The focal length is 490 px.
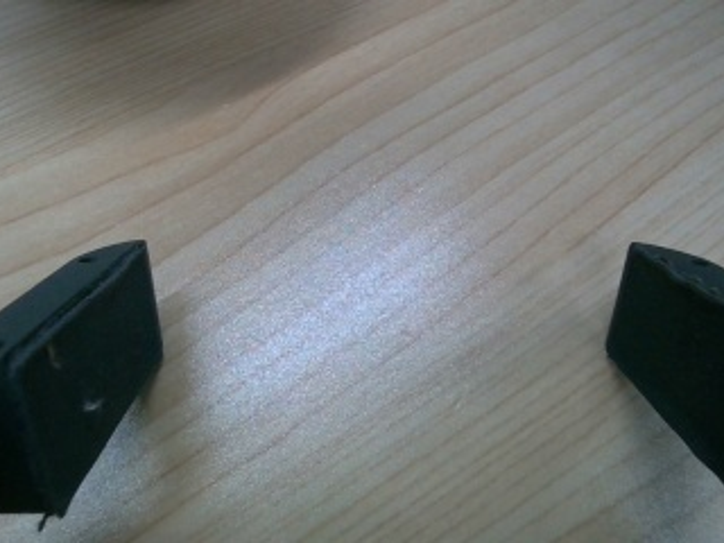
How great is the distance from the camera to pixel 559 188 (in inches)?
4.51

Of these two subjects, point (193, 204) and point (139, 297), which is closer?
point (139, 297)

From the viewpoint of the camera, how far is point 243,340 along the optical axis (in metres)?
0.098

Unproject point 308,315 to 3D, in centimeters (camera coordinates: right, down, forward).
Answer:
(-1.1, 0.9, 10.0)

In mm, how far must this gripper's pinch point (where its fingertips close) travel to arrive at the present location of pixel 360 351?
21

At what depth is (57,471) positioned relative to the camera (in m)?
0.060

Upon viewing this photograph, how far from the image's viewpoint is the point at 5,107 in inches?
4.67

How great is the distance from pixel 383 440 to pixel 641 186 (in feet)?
0.274

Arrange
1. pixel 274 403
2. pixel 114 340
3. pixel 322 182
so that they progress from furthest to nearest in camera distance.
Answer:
pixel 322 182, pixel 274 403, pixel 114 340

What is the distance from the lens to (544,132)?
12.1 cm

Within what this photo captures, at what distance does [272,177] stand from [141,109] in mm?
39

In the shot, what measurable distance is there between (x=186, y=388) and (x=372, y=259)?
4.5cm

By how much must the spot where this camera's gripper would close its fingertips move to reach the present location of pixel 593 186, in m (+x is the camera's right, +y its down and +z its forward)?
(0.046, -0.022, 0.003)

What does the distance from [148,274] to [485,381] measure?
65mm

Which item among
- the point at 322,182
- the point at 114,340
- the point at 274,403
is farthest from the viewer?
the point at 322,182

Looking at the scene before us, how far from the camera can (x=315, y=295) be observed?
102 mm

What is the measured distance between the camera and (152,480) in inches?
3.41

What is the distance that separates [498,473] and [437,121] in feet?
0.265

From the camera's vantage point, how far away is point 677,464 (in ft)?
0.299

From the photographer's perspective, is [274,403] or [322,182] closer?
[274,403]

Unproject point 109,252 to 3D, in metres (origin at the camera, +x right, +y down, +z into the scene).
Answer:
(-0.041, -0.003, 0.079)

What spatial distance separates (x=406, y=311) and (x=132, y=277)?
52 mm

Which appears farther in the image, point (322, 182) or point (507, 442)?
point (322, 182)

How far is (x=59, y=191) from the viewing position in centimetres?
11.0

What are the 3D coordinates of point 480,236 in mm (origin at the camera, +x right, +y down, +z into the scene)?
(26, -8, 109)

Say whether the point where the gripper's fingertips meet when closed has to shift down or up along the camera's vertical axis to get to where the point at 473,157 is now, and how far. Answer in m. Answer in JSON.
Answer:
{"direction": "up", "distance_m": 0.029}

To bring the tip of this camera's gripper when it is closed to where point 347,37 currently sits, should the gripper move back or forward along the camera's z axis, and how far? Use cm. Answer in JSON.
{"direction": "forward", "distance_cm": 2.0}
